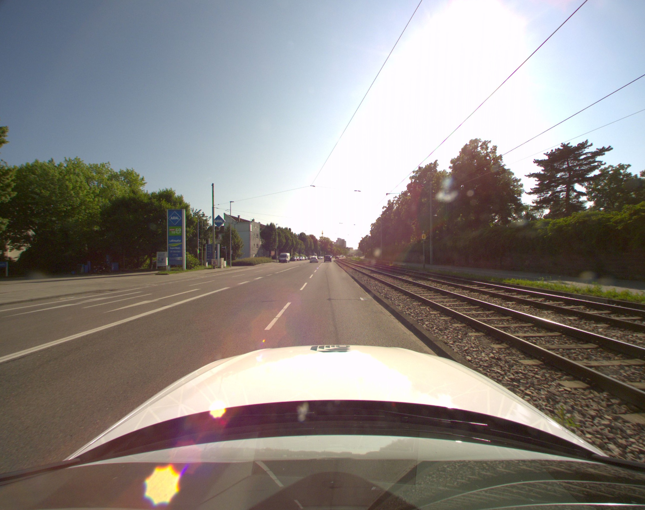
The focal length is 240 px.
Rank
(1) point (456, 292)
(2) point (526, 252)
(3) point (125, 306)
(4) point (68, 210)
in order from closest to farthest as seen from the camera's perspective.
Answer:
(3) point (125, 306) < (1) point (456, 292) < (2) point (526, 252) < (4) point (68, 210)

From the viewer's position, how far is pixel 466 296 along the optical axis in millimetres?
9094

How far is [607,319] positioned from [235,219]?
239 feet

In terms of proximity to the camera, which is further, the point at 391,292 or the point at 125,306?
the point at 391,292

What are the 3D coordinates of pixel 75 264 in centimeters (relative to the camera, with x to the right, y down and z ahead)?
(-3270, 145, 3138)

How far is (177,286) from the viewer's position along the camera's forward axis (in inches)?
557

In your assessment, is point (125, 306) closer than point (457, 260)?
Yes

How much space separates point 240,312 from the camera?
6627 millimetres

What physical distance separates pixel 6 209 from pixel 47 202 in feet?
14.1

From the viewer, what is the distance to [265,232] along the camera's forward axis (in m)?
64.6

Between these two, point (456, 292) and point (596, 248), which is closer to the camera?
point (456, 292)

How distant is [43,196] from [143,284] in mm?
22610

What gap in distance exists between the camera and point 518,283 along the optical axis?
11.0m

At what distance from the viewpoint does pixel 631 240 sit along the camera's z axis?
11079 mm

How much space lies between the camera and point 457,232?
29717 millimetres

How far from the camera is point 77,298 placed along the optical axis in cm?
1049

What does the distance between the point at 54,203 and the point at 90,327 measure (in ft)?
112

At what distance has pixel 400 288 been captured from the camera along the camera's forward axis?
417 inches

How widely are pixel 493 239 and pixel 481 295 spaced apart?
1293 cm

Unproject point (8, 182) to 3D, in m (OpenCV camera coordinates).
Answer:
(-24.35, -5.39, 18.44)

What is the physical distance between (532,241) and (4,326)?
78.2 feet

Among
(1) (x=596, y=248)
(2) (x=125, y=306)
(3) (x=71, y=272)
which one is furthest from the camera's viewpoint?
(3) (x=71, y=272)

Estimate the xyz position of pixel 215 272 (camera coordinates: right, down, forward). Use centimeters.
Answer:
(-1254, 212, 2715)
